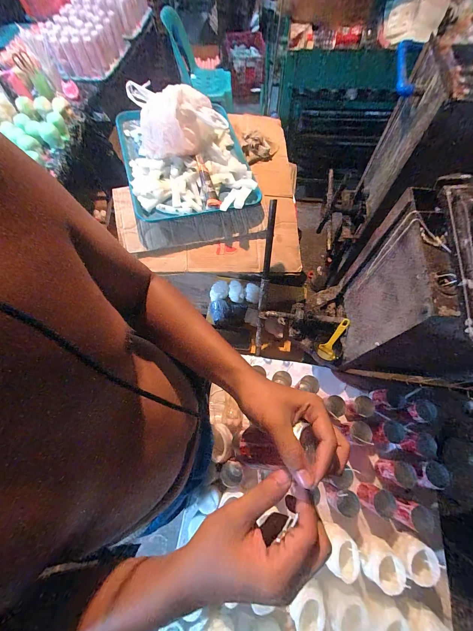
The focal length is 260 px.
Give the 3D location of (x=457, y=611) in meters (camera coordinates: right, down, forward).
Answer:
(0.473, 0.635, 0.550)

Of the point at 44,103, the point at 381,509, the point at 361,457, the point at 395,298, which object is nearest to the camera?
the point at 395,298

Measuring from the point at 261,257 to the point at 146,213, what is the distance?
0.325 meters

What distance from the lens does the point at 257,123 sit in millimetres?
858

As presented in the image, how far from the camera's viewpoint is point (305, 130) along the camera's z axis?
5.391ft

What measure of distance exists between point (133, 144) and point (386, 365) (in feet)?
3.184

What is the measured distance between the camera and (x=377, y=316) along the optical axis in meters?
0.560

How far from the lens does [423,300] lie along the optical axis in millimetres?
396

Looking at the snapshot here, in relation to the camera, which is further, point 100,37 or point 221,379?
point 100,37

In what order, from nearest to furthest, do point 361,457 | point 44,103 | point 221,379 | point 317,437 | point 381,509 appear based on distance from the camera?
point 317,437 < point 221,379 < point 381,509 < point 361,457 < point 44,103

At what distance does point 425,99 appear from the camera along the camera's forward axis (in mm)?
764

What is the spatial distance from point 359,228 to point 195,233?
0.815 m

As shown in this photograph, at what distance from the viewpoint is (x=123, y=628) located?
9.30 inches

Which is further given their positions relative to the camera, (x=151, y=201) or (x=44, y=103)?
(x=44, y=103)

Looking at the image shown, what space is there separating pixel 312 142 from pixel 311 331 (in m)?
1.575

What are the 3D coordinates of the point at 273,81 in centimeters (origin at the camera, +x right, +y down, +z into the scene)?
(25.1, -159.0, 174.1)

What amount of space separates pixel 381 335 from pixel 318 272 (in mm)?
1066

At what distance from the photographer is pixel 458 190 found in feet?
1.414

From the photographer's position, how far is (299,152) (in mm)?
1846

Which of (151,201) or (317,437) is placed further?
(151,201)

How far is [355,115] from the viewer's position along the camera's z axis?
1.484 m

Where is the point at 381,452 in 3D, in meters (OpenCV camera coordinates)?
(0.381, 0.357, 0.671)

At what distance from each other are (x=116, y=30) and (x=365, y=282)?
1.845 metres
